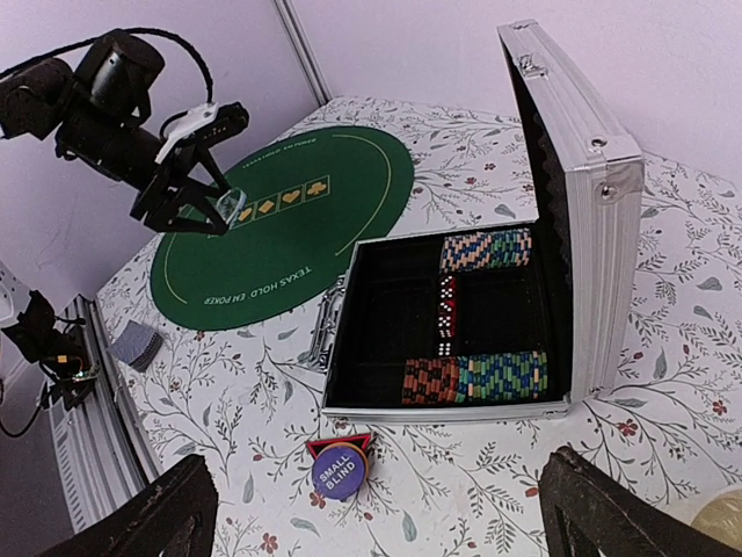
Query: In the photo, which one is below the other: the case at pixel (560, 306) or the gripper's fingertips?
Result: The gripper's fingertips appear below the case at pixel (560, 306) in the photo.
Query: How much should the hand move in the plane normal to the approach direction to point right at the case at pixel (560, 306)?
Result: It's 155 mm to the right and 65 mm down in the gripper's frame.
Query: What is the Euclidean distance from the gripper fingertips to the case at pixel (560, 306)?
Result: About 262 mm straight-line.
